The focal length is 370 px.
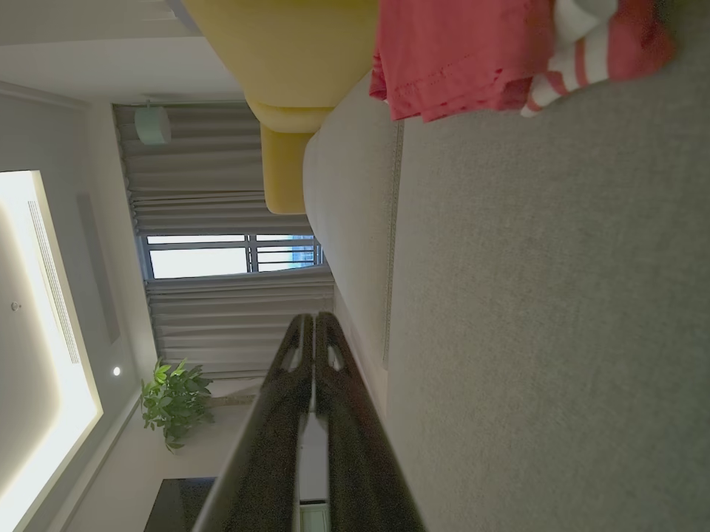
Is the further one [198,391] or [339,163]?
[198,391]

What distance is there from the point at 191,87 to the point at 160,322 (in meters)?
2.43

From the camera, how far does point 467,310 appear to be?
231mm

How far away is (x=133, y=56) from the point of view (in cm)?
172.9

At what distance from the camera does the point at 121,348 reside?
11.550ft

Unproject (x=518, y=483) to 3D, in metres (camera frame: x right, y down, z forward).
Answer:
(0.081, 0.109, 0.182)

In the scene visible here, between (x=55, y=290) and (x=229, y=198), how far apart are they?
5.597ft

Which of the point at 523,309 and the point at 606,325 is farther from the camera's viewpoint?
the point at 523,309

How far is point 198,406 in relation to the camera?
327.6 cm

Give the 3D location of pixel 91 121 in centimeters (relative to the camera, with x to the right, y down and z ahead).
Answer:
(-234.0, -130.1, 304.3)

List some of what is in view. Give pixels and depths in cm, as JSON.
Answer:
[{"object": "garment", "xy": [465, 51], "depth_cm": 18.6}]

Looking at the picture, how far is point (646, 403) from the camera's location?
12.5cm

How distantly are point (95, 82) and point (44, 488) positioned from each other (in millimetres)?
2810

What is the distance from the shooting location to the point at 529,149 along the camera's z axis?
0.594 feet

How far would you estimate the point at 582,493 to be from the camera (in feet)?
0.48

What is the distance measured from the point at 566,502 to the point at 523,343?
69mm

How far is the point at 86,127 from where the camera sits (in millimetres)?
3049

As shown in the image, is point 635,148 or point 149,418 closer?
point 635,148
